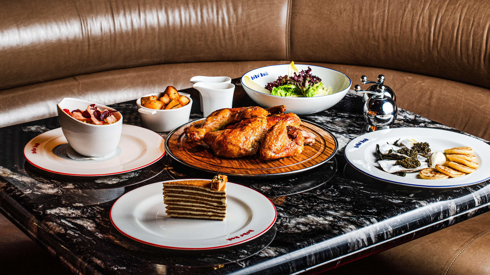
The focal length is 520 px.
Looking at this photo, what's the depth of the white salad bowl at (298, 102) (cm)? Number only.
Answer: 115.8
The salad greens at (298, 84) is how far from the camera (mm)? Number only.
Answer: 1257
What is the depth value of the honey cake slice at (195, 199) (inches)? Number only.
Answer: 30.4
